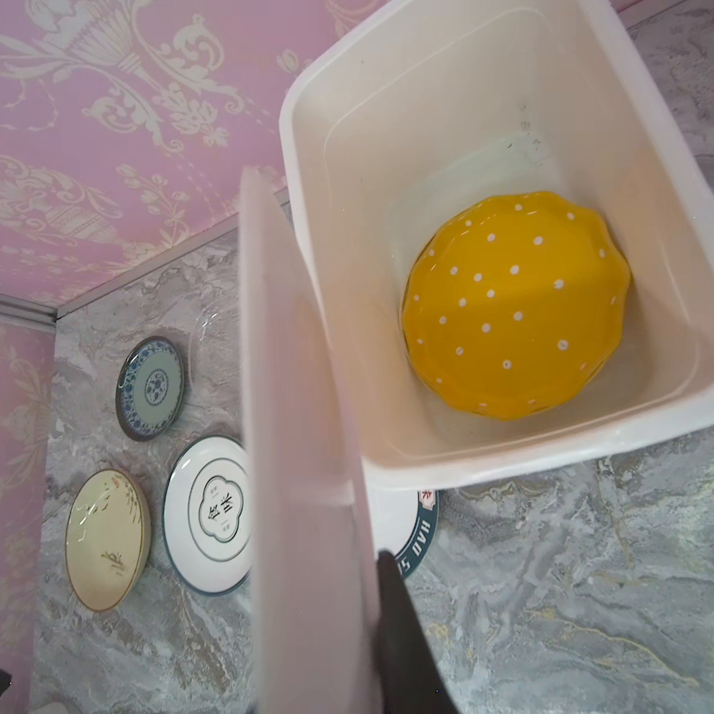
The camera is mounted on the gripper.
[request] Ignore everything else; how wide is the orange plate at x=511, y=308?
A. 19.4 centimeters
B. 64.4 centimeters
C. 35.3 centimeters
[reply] A
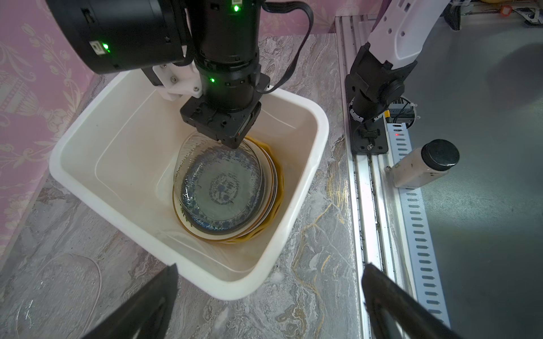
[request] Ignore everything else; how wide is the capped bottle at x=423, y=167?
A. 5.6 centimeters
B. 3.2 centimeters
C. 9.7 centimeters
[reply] A
